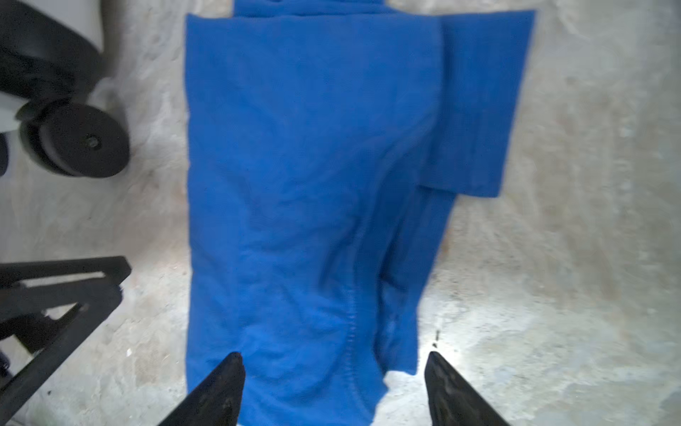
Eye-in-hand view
<question>To line the hand up with the blue cloth at (313, 165), how far left or right, and how far up or down? Give it in centimetres. Use signs: + is right and down.</question>
<answer>-0.8, -5.2</answer>
